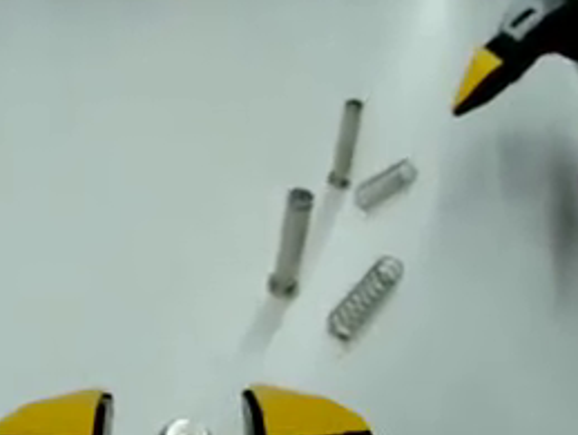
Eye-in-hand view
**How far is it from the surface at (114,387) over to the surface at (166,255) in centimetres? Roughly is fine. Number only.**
8

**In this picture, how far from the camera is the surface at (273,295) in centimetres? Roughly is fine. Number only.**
23

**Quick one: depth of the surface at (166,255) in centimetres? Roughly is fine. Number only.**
24

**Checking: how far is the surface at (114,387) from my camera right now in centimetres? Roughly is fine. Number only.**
18

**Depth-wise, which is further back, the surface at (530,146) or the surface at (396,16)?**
surface at (396,16)

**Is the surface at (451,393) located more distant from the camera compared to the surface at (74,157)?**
no

